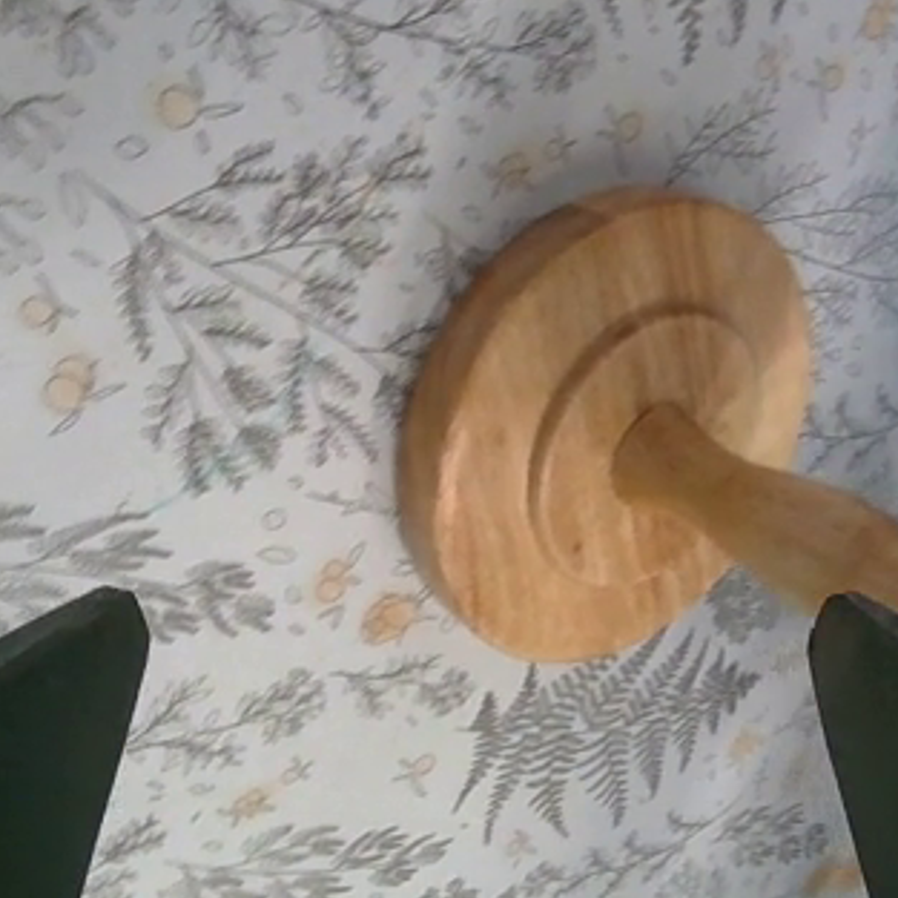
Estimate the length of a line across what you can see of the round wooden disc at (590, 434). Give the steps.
Actual size ≈ 14.6 cm
Edge pixels: (479, 632), (721, 205)
Size in the image = √((721 − 479)² + (632 − 205)²) = 491 px
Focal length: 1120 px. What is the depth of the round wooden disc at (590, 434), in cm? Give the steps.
Distance from the camera = focal length × actual size / size in the image = 1120 × 14.6 / 491 = 33.3 cm
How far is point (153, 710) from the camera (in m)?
0.304
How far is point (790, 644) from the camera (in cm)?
48.9
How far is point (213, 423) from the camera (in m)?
0.281
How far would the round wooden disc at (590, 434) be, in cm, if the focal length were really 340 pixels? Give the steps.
Distance from the camera = focal length × actual size / size in the image = 340 × 14.6 / 491 = 10.1 cm
